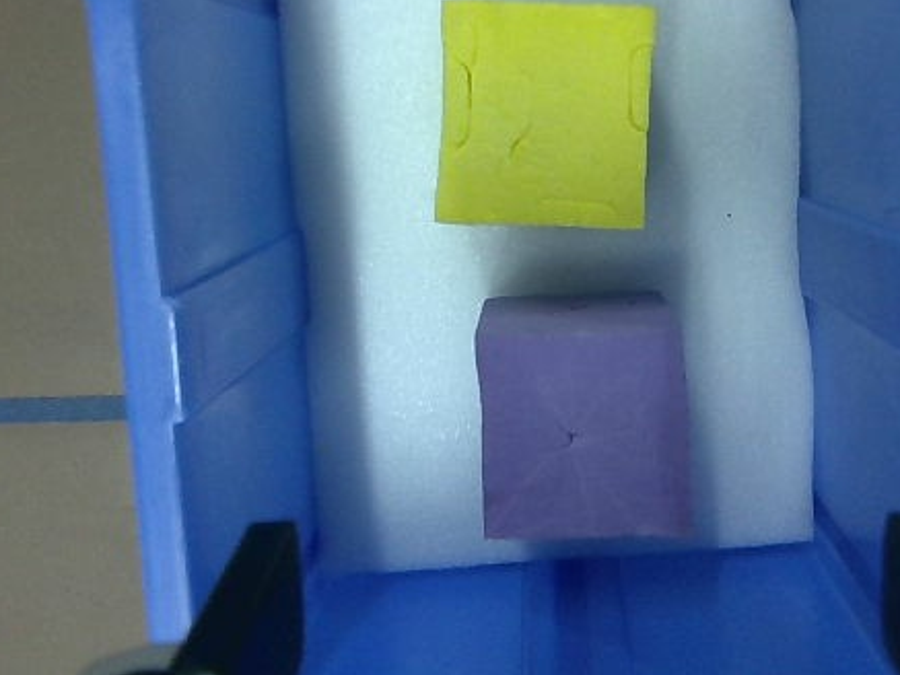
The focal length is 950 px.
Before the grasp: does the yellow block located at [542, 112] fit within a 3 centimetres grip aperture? no
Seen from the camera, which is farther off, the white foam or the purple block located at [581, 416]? white foam
